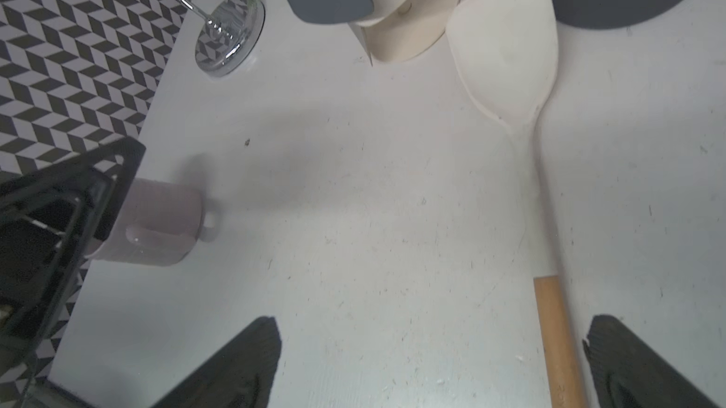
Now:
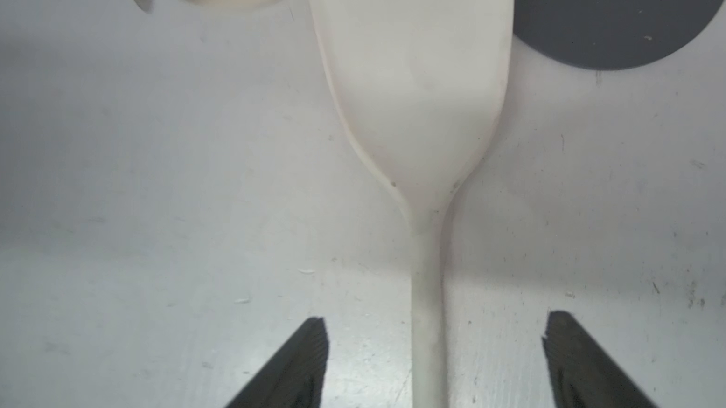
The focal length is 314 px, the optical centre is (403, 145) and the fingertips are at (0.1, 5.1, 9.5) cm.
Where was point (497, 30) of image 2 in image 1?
[544, 17]
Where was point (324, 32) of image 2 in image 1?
[453, 52]
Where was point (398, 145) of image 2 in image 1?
[497, 96]
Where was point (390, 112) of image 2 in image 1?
[490, 80]
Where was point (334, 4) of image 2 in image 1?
[457, 37]
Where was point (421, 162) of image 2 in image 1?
[512, 102]
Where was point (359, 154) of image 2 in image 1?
[476, 106]
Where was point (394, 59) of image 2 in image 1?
[488, 53]
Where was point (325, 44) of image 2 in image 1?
[453, 57]
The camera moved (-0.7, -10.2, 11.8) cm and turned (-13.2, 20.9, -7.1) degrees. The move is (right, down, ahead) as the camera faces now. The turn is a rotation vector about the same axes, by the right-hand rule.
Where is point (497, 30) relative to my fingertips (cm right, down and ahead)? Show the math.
Same point in image 1: (544, 17)
Lens distortion: small, but non-square pixels can throw off triangulation
Estimated depth: about 16.0 cm
Right of the camera: about 4.8 cm
Down from the camera: about -5.5 cm
Offset = (right, down, depth) - fingertips = (4.8, -5.5, 16.0) - (0.1, 5.1, 9.5) = (4.7, -10.6, 6.5) cm
Between the fingers? no
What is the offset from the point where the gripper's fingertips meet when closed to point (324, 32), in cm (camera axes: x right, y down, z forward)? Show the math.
Same point in image 1: (453, 52)
Lens distortion: small
With the camera's turn undone = (453, 52) rotated by (13.2, -20.9, 7.1) degrees = (353, -34)
Parallax in y = -34 - 32 = -66 px
Pixels from centre = -34 - 145 = -179 px
Depth = (focal length * move down - pixels from centre * move ahead) / parallax = (314 * (-10.2) - (-179) * 11.8) / (-66) = (-3202.8 - (-2112.2)) / (-66) = -1090.6 / (-66) = 16.5 cm
Right of the camera: about -4.2 cm
Down from the camera: about -5.5 cm
Offset = (right, down, depth) - fingertips = (-4.2, -5.5, 16.5) - (0.1, 5.1, 9.5) = (-4.3, -10.6, 7.0) cm
Between the fingers? no
